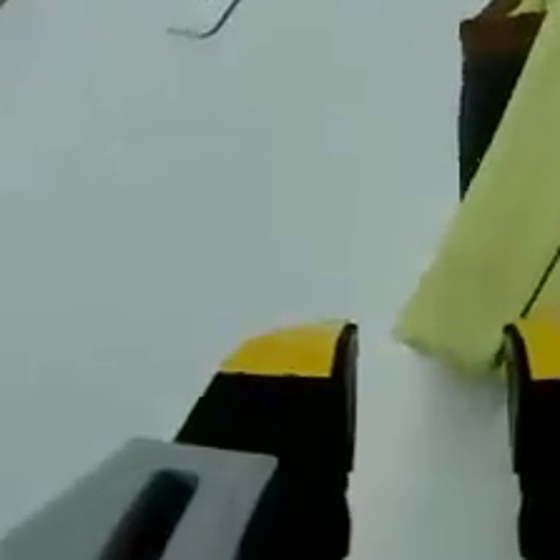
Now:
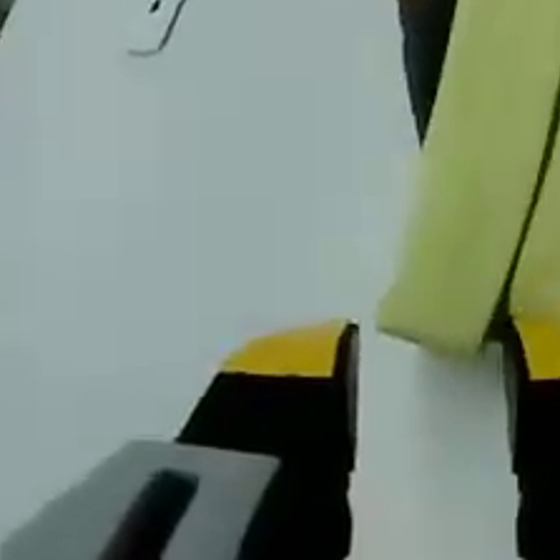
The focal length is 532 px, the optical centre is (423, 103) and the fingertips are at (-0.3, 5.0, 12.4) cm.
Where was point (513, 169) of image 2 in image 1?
[544, 222]
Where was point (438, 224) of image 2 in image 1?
[467, 257]
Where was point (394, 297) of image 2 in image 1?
[414, 310]
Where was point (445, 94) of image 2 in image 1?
[496, 147]
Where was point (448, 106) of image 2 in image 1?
[496, 158]
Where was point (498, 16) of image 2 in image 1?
[556, 89]
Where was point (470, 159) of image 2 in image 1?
[507, 206]
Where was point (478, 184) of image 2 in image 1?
[510, 228]
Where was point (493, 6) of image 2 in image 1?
[553, 80]
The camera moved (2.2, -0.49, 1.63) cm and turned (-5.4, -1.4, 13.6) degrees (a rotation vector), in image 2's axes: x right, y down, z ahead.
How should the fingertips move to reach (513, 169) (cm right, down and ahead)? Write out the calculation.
In image 1: (544, 222)
Lens distortion: too large to triangulate
Estimated depth ≈ 13.0 cm
Right of the camera = (x - centre x) × depth / focal length = (513 - 423) × 13.0 / 532 = 2.2 cm
Down from the camera = (y - centre y) × depth / focal length = (169 - 103) × 13.0 / 532 = 1.6 cm
From the fingertips = (right, down, depth) - fingertips = (2.2, 1.6, 13.0) - (-0.3, 5.0, 12.4) = (2.5, -3.4, 0.6) cm
Is that point where the fingertips would close? no
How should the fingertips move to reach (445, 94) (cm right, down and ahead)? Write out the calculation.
In image 1: (496, 147)
Lens distortion: small
Without the rotation = (496, 147) rotated by (5.4, 1.4, -13.6) degrees = (511, 77)
Shift in x = 511 - 445 = 66 px
Pixels from centre = 511 - 423 = 88 px
Depth = (focal length × move right - pixels from centre × move ahead) / shift = (532 × 2.2 - 88 × 1.63) / 66 = (1170.4 - 143.44) / 66 = 1026.96 / 66 = 15.6 cm
Right of the camera = (x - centre x) × depth / focal length = (445 - 423) × 15.6 / 532 = 0.6 cm
Down from the camera = (y - centre y) × depth / focal length = (94 - 103) × 15.6 / 532 = -0.3 cm
From the fingertips = (right, down, depth) - fingertips = (0.6, -0.3, 15.6) - (-0.3, 5.0, 12.4) = (0.9, -5.3, 3.2) cm
Is that point where the fingertips would close? no
